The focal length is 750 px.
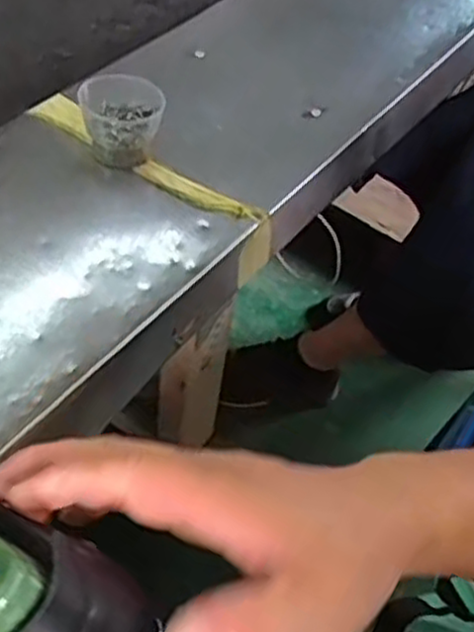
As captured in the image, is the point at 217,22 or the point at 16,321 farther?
the point at 217,22

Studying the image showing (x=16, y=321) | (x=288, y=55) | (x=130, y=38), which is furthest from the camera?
(x=130, y=38)

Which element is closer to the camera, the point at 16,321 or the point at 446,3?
the point at 16,321

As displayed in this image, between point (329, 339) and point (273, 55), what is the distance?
0.659 m

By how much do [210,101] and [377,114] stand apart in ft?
0.561

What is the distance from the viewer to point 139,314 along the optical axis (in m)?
0.499

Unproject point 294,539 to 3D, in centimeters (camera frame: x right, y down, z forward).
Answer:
(2.0, 8.0, 26.5)

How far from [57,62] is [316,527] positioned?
62.9cm

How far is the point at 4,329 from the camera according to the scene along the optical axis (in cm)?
48.2

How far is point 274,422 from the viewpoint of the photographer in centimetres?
128.0

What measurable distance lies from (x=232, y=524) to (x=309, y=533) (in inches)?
1.16

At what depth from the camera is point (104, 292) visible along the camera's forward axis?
512 mm

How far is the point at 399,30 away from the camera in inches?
31.47

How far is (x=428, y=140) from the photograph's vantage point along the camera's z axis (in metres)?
0.988

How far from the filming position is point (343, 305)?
142.5 centimetres

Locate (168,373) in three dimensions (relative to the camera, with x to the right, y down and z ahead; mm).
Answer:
(-94, 80, 1030)

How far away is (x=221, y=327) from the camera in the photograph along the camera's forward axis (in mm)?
956

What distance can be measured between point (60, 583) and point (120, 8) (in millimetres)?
731

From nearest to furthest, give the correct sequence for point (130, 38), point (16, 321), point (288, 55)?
point (16, 321) → point (288, 55) → point (130, 38)

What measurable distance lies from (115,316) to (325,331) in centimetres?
82.9

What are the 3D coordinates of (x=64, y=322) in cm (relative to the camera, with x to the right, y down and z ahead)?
(-11.2, 0.5, 49.1)

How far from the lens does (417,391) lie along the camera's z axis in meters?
1.306
